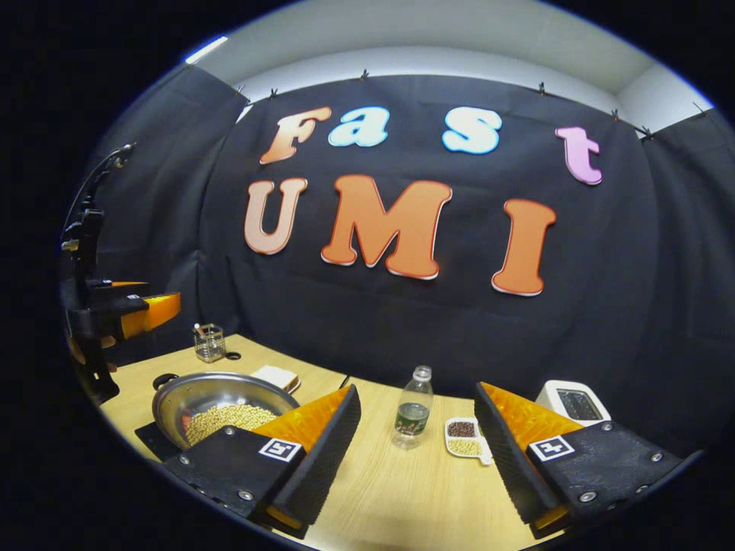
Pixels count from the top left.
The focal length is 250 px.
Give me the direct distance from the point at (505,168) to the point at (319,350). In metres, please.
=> 0.870 metres.
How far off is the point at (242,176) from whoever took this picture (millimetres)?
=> 814 millimetres.
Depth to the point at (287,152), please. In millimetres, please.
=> 776 millimetres.
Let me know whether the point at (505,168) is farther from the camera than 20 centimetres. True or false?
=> True.
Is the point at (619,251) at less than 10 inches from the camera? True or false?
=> False.
